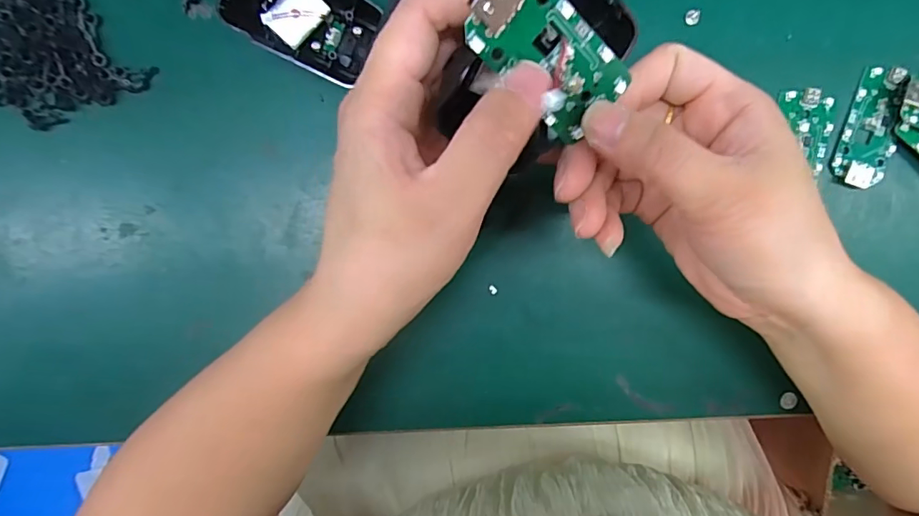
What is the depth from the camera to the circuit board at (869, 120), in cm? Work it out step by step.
Edges: (895, 66), (851, 187)
Physical size parallel to the image plane ≈ 7.0 cm
Size in the image = √((895 - 851)² + (187 - 66)²) = 129 px
Focal length ≈ 490 px
Distance from the camera = focal length · physical size / size in the image = 490 · 7.0 / 129 = 26.6 cm
